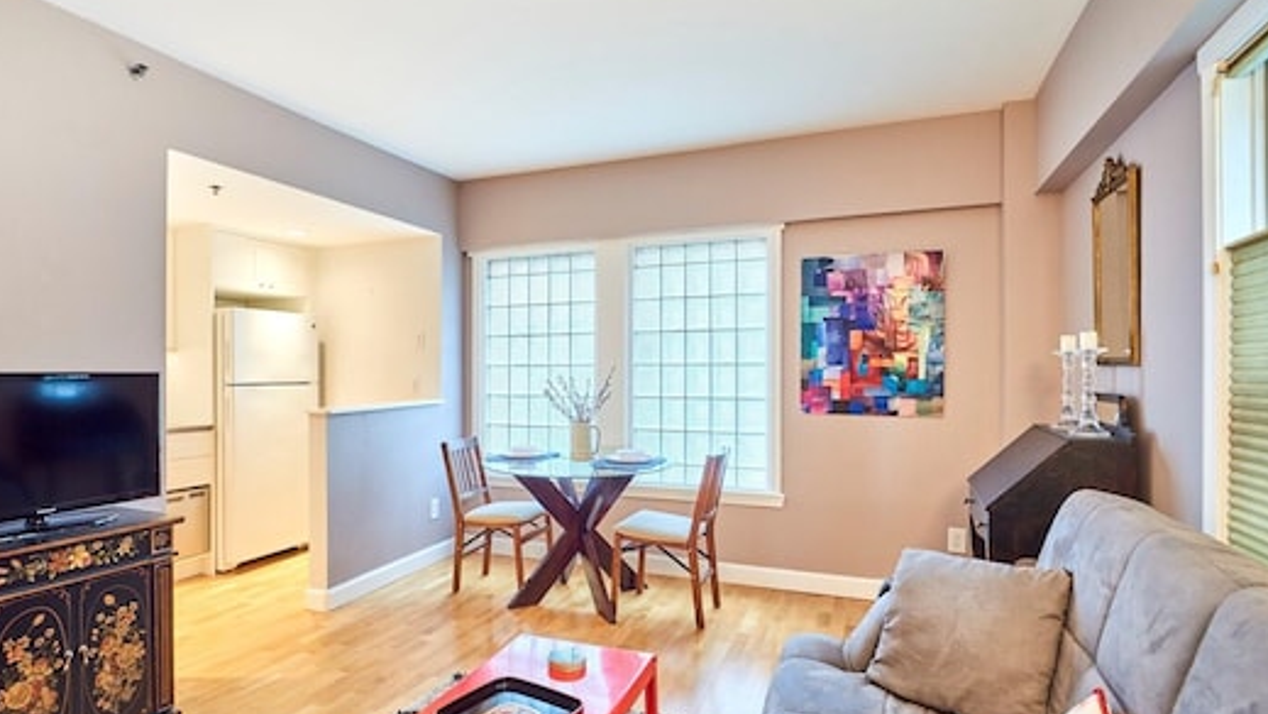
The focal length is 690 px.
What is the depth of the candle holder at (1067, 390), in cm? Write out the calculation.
Edge pixels: (1072, 340), (1071, 430)
Physical size: about 39.5 cm
Size in the image = sqrt((1072 - 1071)^2 + (430 - 340)^2) = 90 px
Depth = focal length * physical size / size in the image = 690 * 39.5 / 90 = 302.8 cm
